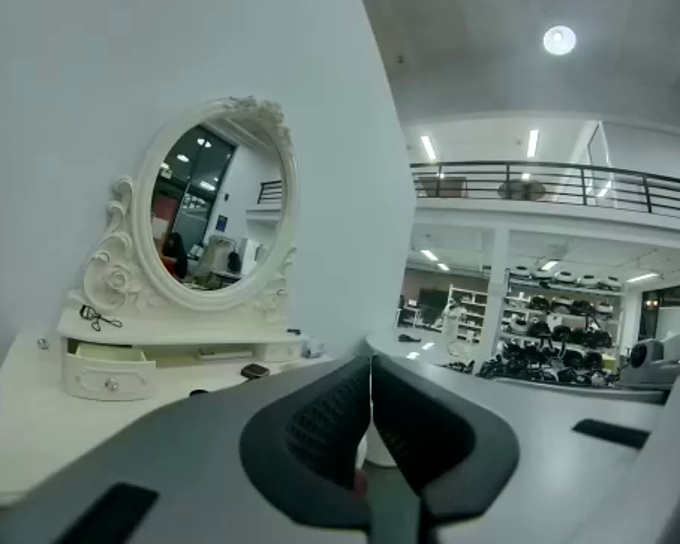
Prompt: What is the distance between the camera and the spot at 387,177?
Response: I'd say 60 inches.

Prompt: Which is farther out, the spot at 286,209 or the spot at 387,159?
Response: The spot at 387,159, it's more distant.

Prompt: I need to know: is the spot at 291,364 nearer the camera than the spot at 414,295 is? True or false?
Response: True.

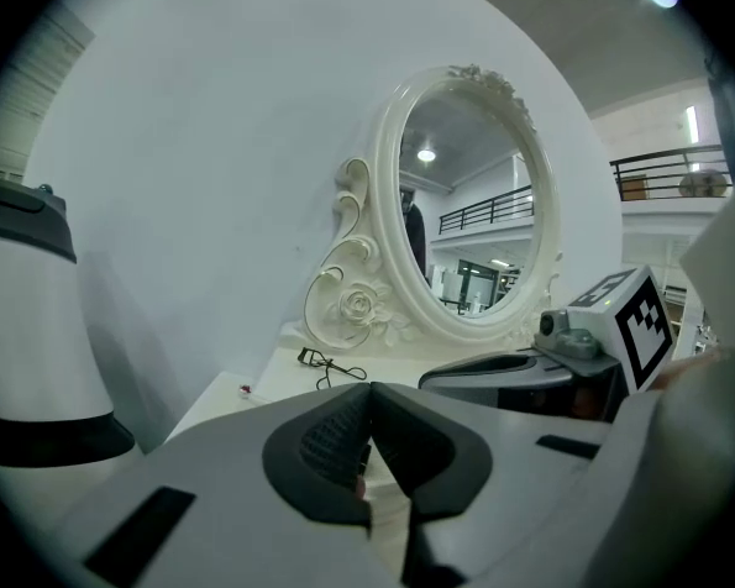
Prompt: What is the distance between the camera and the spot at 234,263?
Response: I'd say 11 inches.

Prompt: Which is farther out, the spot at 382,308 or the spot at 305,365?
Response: The spot at 382,308, it's more distant.

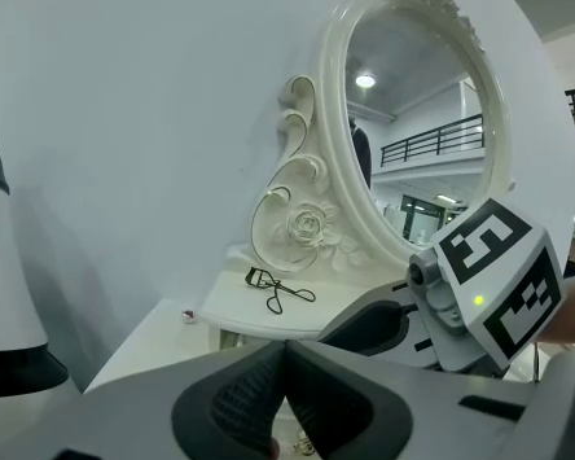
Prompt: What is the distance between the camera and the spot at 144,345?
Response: I'd say 8 inches.

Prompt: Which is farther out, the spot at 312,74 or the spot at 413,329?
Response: The spot at 312,74, it's more distant.

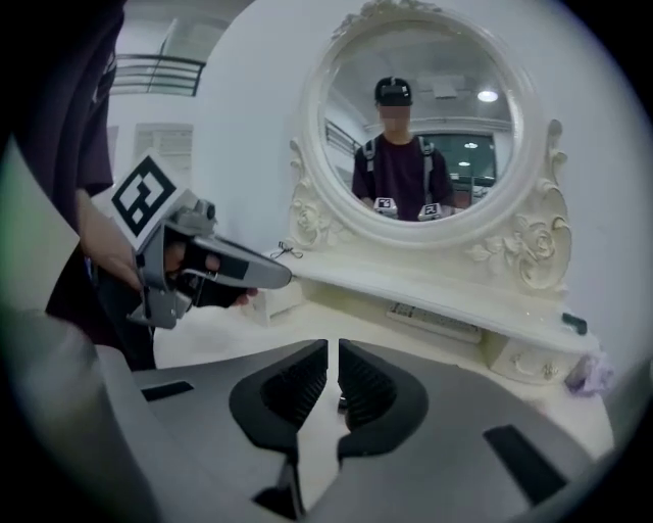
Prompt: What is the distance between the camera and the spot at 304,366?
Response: I'd say 3 inches.

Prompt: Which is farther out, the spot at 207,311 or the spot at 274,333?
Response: The spot at 207,311, it's more distant.

